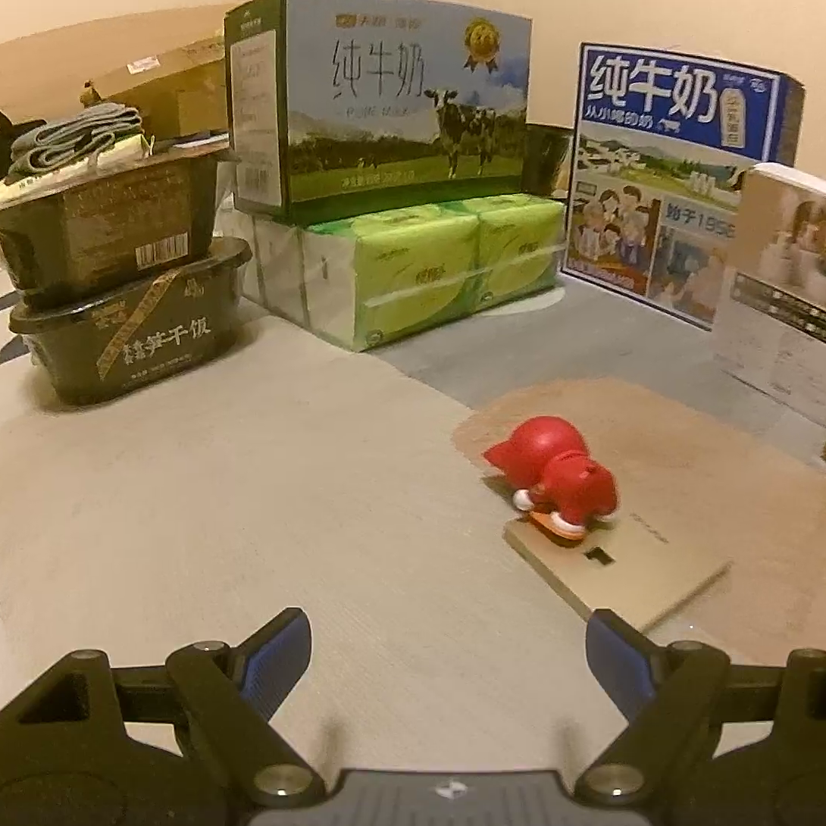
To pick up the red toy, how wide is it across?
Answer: 2.4 inches
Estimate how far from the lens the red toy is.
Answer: 10.6 inches
